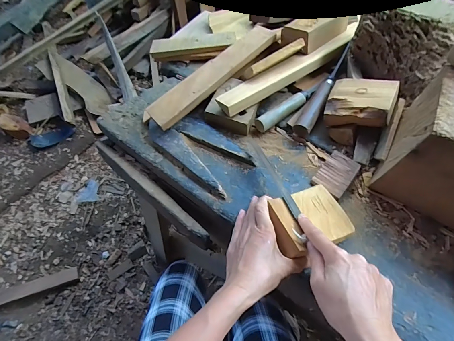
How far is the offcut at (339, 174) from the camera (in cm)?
47.6
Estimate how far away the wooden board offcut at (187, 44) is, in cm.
67.2
